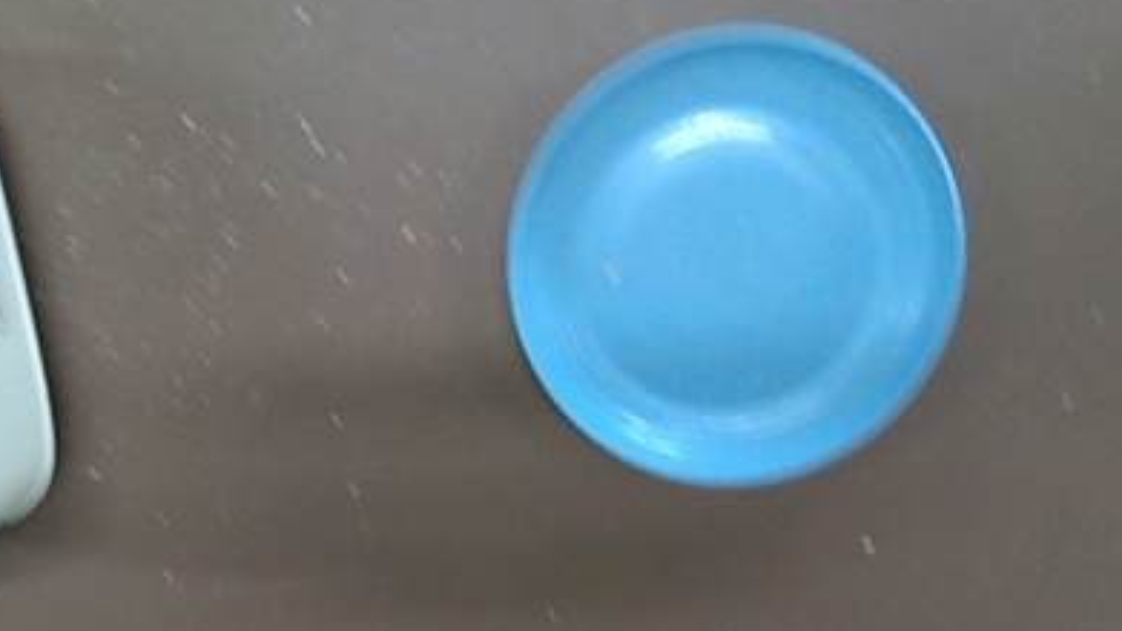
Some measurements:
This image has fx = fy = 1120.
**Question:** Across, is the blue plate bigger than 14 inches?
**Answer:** No

